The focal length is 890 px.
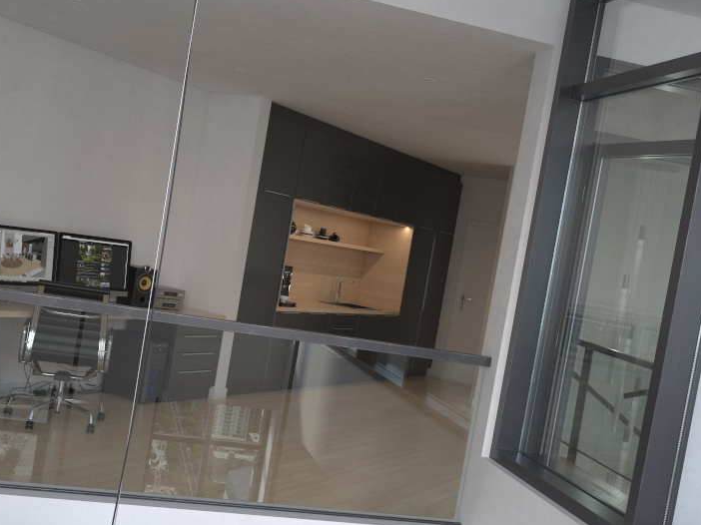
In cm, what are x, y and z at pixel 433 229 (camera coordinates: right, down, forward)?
(105, -42, 1118)

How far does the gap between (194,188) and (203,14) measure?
3168 mm

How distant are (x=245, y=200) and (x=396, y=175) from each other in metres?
2.78

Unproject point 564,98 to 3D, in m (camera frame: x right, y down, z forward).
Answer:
(1.06, -0.81, 4.41)

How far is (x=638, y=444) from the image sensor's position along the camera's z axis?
10.8 feet

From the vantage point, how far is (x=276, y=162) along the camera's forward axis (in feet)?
26.6

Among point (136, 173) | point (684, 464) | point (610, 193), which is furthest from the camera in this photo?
point (136, 173)

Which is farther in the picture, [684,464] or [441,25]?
[441,25]

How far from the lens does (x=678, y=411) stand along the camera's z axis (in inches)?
129

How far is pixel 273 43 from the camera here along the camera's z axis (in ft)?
18.1

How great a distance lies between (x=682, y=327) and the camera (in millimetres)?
3247

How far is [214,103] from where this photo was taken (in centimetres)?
804

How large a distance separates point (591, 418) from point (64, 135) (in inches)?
182

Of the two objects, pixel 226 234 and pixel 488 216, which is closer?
pixel 226 234

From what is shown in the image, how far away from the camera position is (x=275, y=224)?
8236 mm

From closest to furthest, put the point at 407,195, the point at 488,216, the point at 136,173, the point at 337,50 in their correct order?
1. the point at 337,50
2. the point at 136,173
3. the point at 407,195
4. the point at 488,216

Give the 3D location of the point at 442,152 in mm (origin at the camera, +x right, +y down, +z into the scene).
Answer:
(995, -1187, 9579)

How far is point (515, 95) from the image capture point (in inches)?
230

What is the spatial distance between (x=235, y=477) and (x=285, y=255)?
4322 mm

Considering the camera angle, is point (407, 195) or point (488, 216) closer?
point (407, 195)

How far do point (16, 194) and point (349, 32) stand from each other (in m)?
2.98

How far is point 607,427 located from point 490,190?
8.00 m

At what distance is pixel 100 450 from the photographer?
4111 millimetres
